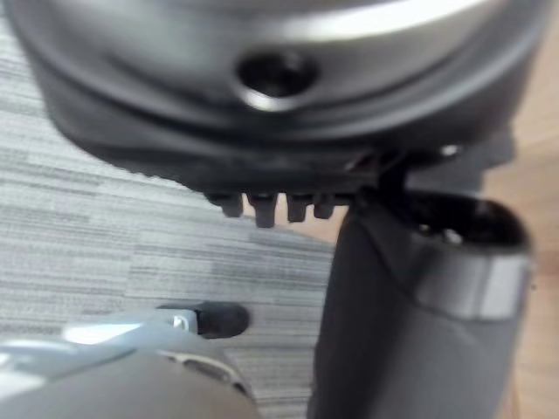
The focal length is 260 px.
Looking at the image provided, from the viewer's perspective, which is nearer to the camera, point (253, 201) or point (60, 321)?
point (253, 201)

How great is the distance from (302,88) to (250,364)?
0.58 meters

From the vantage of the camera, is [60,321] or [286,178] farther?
[60,321]

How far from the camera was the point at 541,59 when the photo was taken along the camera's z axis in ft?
0.46

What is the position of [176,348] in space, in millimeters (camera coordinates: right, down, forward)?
(-62, 65, 140)

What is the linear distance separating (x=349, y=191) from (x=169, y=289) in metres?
0.54

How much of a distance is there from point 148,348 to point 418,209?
0.14 metres

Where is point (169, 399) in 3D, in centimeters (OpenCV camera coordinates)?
(-4.3, 6.1, 9.2)

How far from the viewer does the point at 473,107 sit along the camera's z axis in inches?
1.95

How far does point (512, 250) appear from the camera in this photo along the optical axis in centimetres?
4.3

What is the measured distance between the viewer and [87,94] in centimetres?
4.4

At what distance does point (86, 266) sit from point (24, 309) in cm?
11.0

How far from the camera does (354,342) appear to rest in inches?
2.40

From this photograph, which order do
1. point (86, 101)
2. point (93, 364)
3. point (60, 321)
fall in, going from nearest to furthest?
point (86, 101), point (93, 364), point (60, 321)

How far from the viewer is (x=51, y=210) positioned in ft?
1.59

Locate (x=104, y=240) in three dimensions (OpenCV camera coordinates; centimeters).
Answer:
(-36.6, 2.5, 50.4)

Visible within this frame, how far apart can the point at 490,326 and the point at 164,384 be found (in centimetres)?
10.9

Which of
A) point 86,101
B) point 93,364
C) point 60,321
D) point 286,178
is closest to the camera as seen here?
point 86,101

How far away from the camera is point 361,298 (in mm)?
59

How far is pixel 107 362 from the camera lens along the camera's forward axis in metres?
0.10

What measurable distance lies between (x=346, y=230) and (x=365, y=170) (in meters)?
0.01

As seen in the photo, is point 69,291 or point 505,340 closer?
point 505,340

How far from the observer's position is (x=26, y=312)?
1.440 ft
